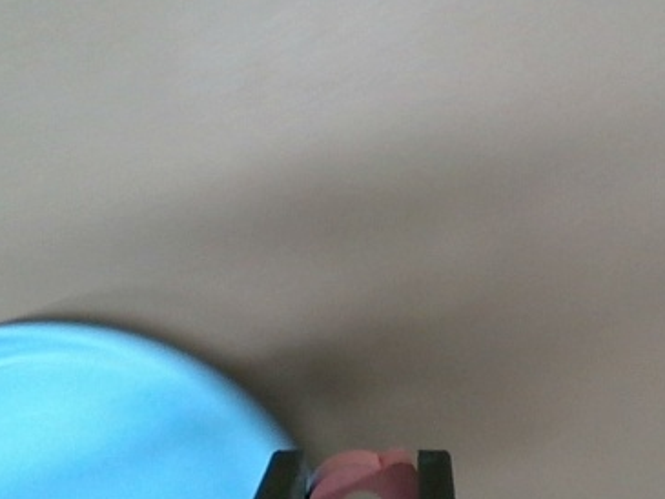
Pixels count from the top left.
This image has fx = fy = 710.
Depth reading at point (445, 421)? Reply in plain English.
Relative to the camera, point (445, 421) sits at a depth of 0.286m.
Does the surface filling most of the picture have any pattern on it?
No clear pattern is visible, just a plain beige-grey surface with soft, blurry shadows.
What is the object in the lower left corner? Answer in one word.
Plate
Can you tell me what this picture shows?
A blurry close view of a plain beige-grey surface with part of a round blue plate, and a pink object between two dark gripper fingers at the bottom edge.
How far is the blue plate near (15, 472) from where the picture was taken? Reply in plain English.
From where the picture was taken, the blue plate near (15, 472) is about 0.280m away.
